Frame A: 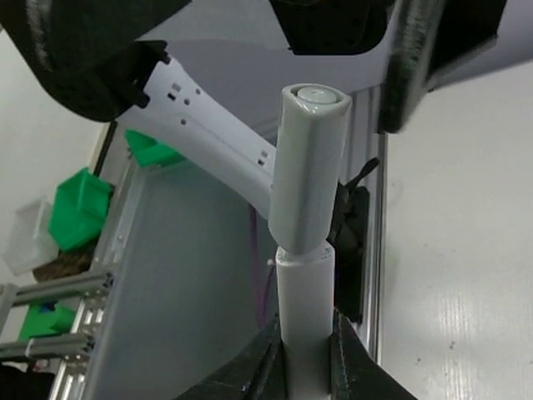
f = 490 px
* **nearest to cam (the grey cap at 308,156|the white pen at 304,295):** the grey cap
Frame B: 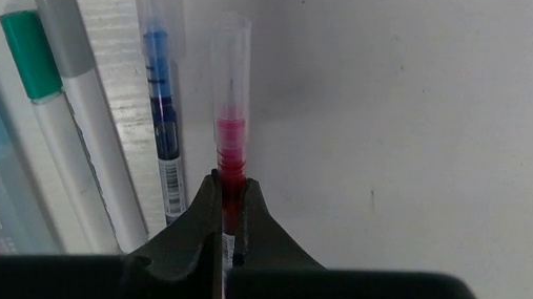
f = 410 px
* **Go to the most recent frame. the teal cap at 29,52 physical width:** 1.3 cm
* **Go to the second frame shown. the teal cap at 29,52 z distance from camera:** 14.7 cm
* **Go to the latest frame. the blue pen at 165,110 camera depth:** 16.6 cm
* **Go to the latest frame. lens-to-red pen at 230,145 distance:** 13.0 cm
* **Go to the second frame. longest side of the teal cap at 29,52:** 3.1 cm
